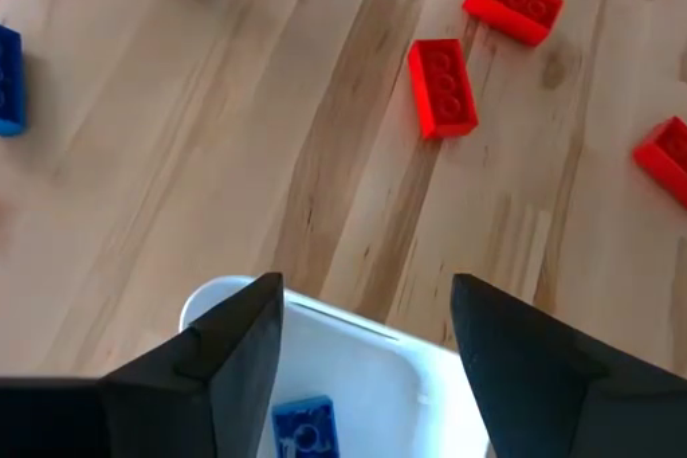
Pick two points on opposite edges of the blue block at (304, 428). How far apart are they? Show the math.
Real span ≈ 3.1 cm
Edges: (274, 432), (334, 426)
Span in pixels = sqrt((334 - 274)^2 + (432 - 426)^2) = 60 px
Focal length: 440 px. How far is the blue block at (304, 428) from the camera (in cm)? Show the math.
Depth = focal length * real span / span in pixels = 440 * 3.1 / 60 = 22.7 cm
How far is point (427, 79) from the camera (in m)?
0.287
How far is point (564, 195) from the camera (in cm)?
30.0
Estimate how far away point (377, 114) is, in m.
0.297
